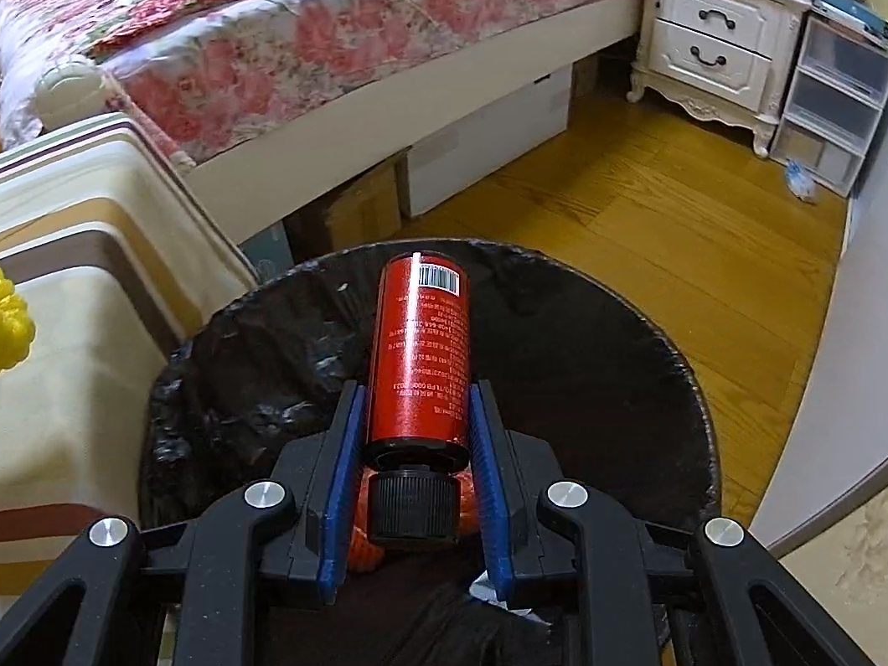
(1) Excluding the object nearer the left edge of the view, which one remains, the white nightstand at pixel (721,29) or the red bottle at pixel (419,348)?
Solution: The white nightstand
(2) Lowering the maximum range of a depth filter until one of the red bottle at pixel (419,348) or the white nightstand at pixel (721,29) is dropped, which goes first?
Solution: The white nightstand
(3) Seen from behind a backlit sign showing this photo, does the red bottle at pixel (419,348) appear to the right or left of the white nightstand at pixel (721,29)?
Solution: Right
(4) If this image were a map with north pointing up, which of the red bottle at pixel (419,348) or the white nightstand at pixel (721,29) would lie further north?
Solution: The white nightstand
